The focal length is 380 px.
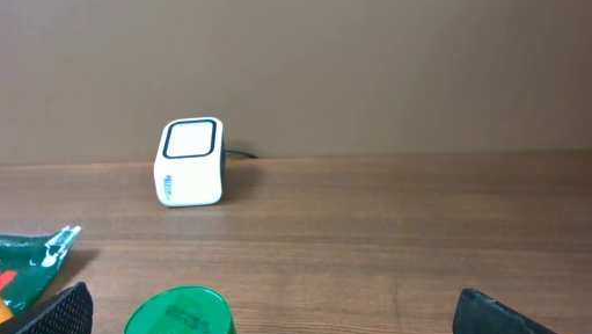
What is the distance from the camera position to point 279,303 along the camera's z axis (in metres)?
0.34

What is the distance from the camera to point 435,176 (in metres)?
0.56

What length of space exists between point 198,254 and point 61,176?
1.197 feet

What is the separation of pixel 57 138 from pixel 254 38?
1.325ft

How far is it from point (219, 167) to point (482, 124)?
1.356ft

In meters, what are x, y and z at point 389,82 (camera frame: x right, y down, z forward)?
(0.142, -0.128, 0.582)

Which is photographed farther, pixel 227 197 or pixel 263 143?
pixel 263 143

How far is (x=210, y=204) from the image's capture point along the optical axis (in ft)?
1.67

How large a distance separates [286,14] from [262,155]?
0.23 metres

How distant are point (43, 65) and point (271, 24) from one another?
15.17 inches

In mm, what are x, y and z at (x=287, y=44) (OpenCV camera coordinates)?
(-13, -183, 564)

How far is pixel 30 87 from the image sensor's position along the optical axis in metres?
0.61

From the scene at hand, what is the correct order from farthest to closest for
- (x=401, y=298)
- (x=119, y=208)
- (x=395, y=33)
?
(x=395, y=33) > (x=119, y=208) > (x=401, y=298)

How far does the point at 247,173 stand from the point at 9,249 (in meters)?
0.32

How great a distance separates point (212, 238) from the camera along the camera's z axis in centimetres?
43.9

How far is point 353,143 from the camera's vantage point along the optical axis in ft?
2.06

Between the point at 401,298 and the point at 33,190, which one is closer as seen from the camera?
the point at 401,298

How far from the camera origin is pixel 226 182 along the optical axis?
1.872 ft

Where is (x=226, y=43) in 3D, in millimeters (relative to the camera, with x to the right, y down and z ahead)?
(-106, -188, 567)

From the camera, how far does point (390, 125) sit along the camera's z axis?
612 mm

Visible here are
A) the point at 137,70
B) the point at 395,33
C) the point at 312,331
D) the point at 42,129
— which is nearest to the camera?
the point at 312,331

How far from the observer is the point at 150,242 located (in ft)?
1.43
